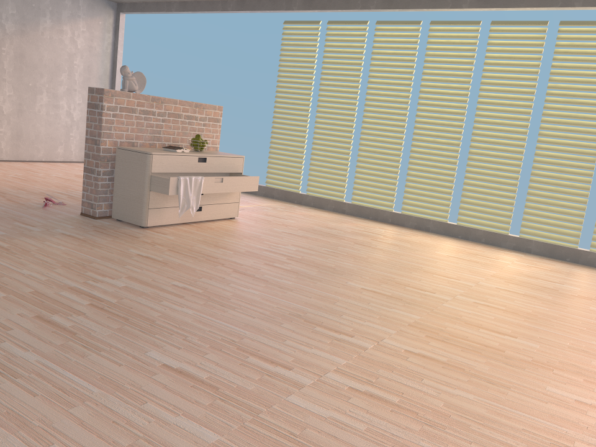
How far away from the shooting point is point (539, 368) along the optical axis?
251 centimetres

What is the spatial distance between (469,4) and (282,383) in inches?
190

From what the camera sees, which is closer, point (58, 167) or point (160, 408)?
point (160, 408)

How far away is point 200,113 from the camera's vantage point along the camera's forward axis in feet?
17.3

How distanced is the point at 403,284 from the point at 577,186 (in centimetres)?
254

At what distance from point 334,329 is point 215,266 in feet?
3.79

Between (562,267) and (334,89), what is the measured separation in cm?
320

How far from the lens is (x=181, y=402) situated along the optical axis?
6.03ft

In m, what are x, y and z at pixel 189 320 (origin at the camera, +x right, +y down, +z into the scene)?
(-0.51, 0.45, 2.57)

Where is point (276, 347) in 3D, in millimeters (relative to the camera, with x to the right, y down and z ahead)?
(-92, 536, 2378)

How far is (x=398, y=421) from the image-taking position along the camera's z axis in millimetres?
1882

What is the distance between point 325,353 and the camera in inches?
93.7

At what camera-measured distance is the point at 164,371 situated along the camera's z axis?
204cm

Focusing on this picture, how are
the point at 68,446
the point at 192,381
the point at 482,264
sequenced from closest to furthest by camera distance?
1. the point at 68,446
2. the point at 192,381
3. the point at 482,264

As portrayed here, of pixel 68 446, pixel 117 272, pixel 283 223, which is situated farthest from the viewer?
pixel 283 223

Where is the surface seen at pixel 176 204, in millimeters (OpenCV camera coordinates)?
(-1021, -159, 4616)

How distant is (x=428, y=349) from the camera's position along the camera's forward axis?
257 centimetres

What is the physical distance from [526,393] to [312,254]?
2194mm

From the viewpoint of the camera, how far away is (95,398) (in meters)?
1.80

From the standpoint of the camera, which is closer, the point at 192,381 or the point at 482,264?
the point at 192,381

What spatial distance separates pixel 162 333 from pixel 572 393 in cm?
173

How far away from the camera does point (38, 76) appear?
7657mm

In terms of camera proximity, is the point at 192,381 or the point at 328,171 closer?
the point at 192,381
